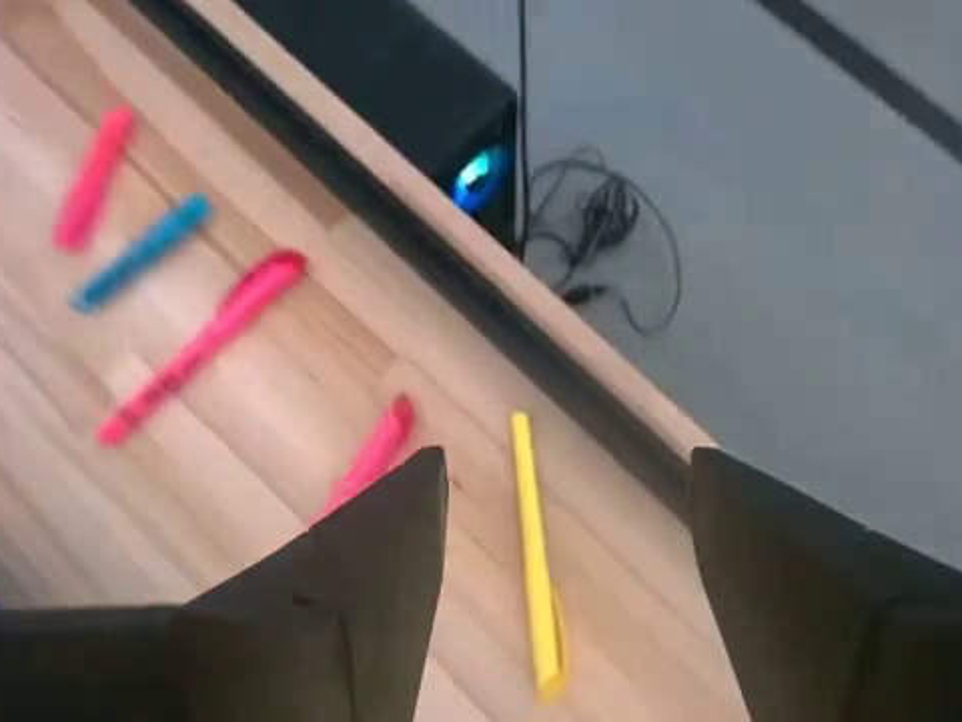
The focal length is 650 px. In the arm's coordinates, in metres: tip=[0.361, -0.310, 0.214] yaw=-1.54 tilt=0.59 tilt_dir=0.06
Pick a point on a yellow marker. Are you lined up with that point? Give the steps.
Yellow marker: pixel (542, 598)
Spot straight below the gripper: (540, 501)
Gap right in the image ~ 0.001 m
Gap up in the image ~ -0.046 m
Image right, in the arm's axes = (cos(yaw), sin(yaw)) = (cos(-1.54), sin(-1.54)) = (0.031, -1.000)
Image up, in the arm's axes = (-sin(yaw), cos(yaw)) = (1.000, 0.031)
Move = gap right * image right + gap up * image up = 0.001 * (0.031, -1.000) + (-0.046) * (1.000, 0.031) = (-0.046, -0.002) m
Target = tip + move = (0.361, -0.310) + (-0.046, -0.002) = (0.315, -0.312) m
Distance to move = sqrt((-0.046)**2 + (-0.002)**2) = 0.046 m
Lined up (within 0.02 m)? 0.046 >= 0.02, so no
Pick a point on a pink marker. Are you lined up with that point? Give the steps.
Pink marker: pixel (87, 193)
Spot straight below the gripper: (540, 501)
Gap right in the image ~ -0.244 m
Gap up in the image ~ 0.162 m
Image right, in the arm's axes = (cos(yaw), sin(yaw)) = (cos(-1.54), sin(-1.54)) = (0.031, -1.000)
Image up, in the arm's axes = (-sin(yaw), cos(yaw)) = (1.000, 0.031)
Move = gap right * image right + gap up * image up = -0.244 * (0.031, -1.000) + 0.162 * (1.000, 0.031) = (0.154, 0.249) m
Target = tip + move = (0.361, -0.310) + (0.154, 0.249) = (0.515, -0.061) m
Distance to move = sqrt(0.154**2 + 0.249**2) = 0.293 m
Lined up (within 0.02 m)? 0.293 >= 0.02, so no
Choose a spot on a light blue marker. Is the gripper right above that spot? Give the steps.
Light blue marker: pixel (181, 221)
Spot straight below the gripper: (540, 501)
Gap right in the image ~ -0.190 m
Gap up in the image ~ 0.145 m
Image right, in the arm's axes = (cos(yaw), sin(yaw)) = (cos(-1.54), sin(-1.54)) = (0.031, -1.000)
Image up, in the arm's axes = (-sin(yaw), cos(yaw)) = (1.000, 0.031)
Move = gap right * image right + gap up * image up = -0.190 * (0.031, -1.000) + 0.145 * (1.000, 0.031) = (0.139, 0.194) m
Target = tip + move = (0.361, -0.310) + (0.139, 0.194) = (0.500, -0.116) m
Distance to move = sqrt(0.139**2 + 0.194**2) = 0.239 m
Lined up (within 0.02 m)? 0.239 >= 0.02, so no
